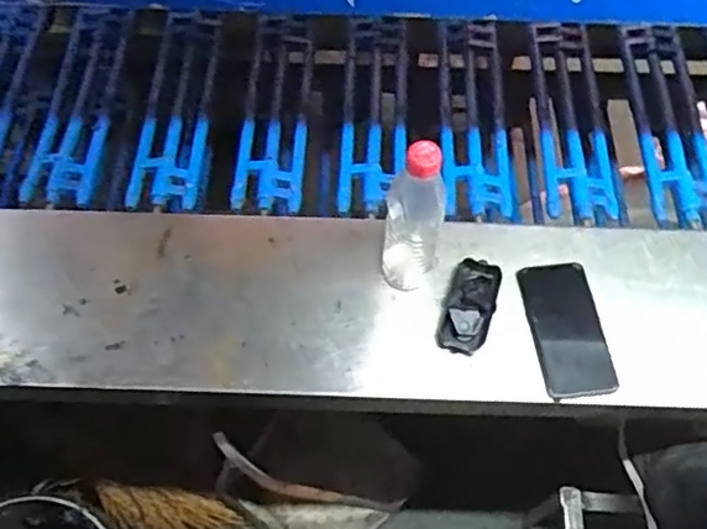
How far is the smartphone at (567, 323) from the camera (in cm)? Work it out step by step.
Edge pixels: (548, 264), (585, 396)
Actual size across the line of sight ≈ 15.5 cm
Size in the image = √((585 − 548)² + (396 − 264)²) = 137 px
Focal length ≈ 690 px
Distance = focal length × actual size ÷ size in the image = 690 × 15.5 ÷ 137 = 78.1 cm
